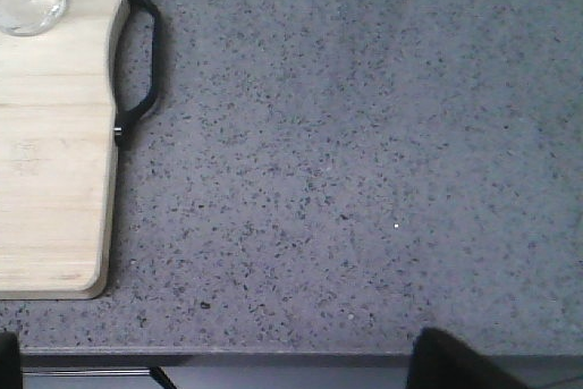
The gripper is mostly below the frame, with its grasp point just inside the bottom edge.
Prompt: Say whether the black handle is less than 40 centimetres from the pincer tips. Yes or no?
Response: Yes.

